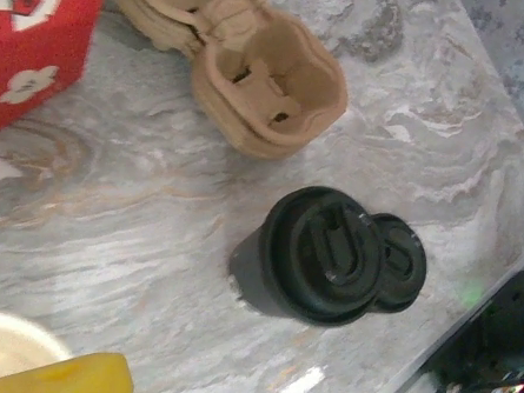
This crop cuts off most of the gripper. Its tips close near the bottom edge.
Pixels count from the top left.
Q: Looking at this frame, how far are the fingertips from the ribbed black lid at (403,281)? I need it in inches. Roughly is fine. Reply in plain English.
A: The fingertips are 13 inches from the ribbed black lid at (403,281).
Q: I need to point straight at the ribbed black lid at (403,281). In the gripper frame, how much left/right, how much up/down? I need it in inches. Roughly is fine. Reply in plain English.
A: Aligning the claw with the ribbed black lid at (403,281) in the gripper's own frame takes 2 inches right and 6 inches down.
